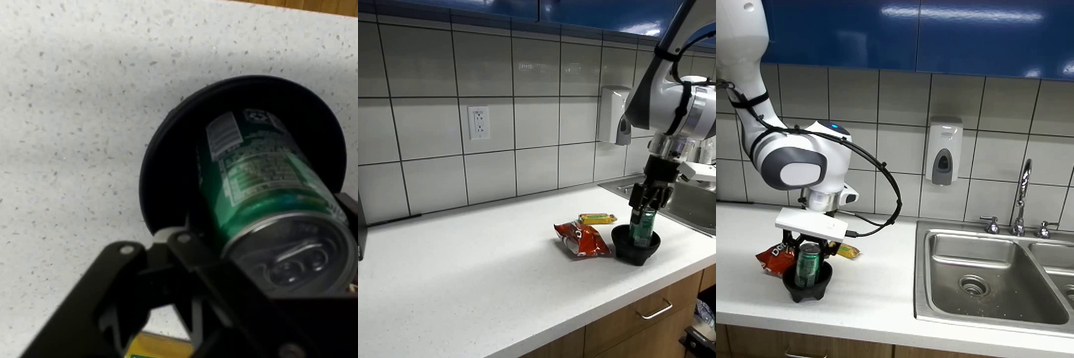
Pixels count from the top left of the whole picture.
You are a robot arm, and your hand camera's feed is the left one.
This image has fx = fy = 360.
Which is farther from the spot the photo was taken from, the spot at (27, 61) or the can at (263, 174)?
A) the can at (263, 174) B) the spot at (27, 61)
B)
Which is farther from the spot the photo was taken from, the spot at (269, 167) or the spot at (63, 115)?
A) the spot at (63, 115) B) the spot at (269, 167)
A)
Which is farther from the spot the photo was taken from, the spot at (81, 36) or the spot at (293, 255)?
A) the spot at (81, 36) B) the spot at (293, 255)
A)
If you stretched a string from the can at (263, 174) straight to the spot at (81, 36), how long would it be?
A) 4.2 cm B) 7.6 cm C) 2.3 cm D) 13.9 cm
D)
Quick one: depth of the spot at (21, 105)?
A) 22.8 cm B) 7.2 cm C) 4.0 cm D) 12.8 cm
A)
